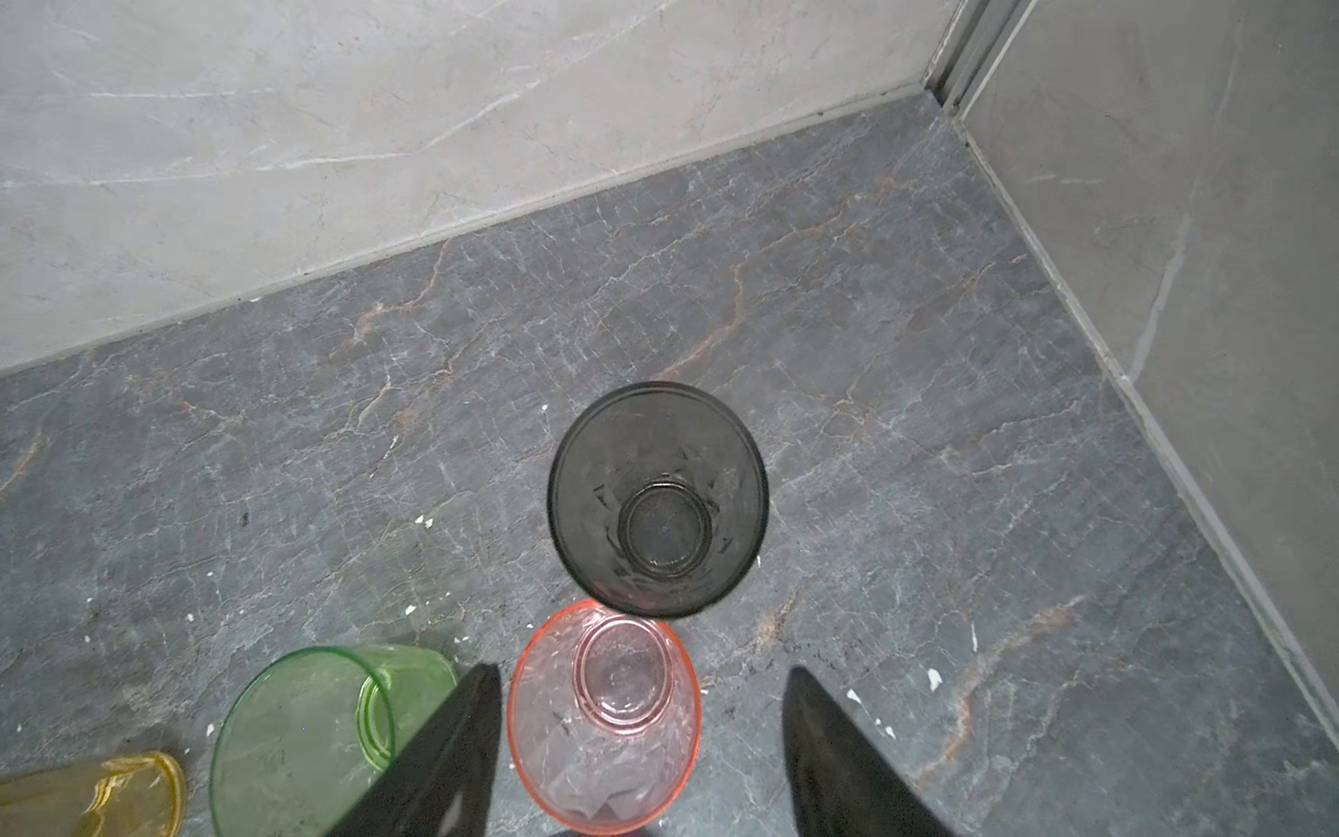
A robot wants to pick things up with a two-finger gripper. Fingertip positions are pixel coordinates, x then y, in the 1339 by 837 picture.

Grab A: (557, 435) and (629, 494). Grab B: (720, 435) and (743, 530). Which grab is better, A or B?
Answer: A

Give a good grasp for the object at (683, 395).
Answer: [[688, 495], [776, 468]]

